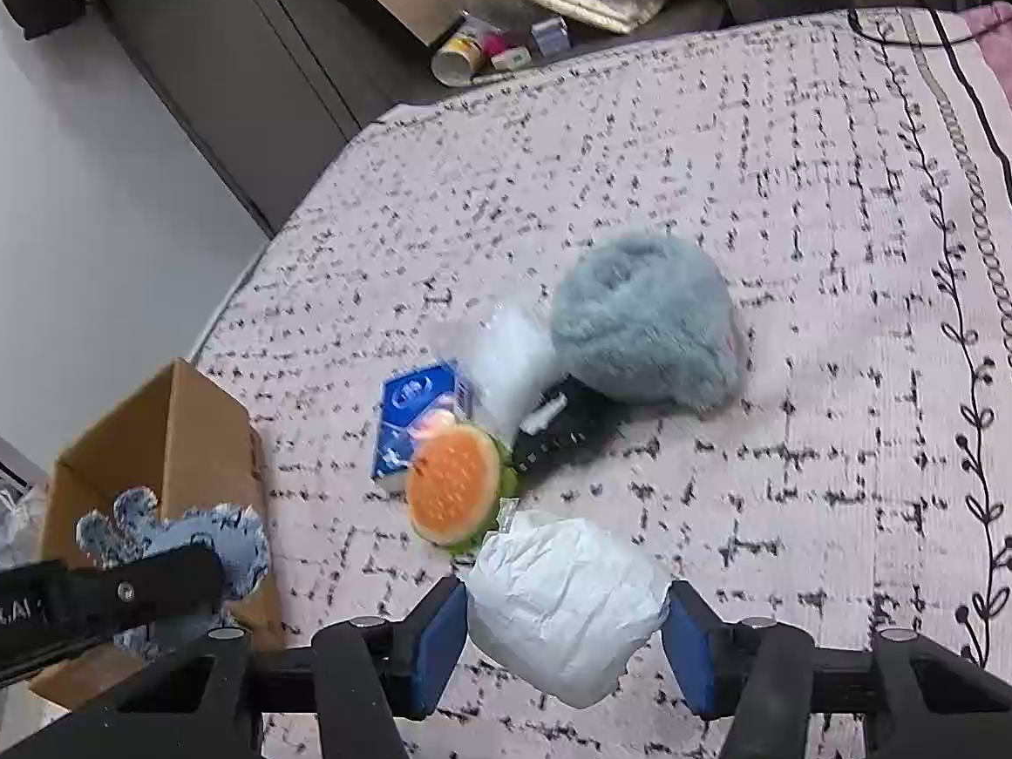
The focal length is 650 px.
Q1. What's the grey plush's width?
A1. 7.9 cm.

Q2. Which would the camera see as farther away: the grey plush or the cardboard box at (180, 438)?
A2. The cardboard box.

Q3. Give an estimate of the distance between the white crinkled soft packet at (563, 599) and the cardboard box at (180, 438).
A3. 31.2 cm.

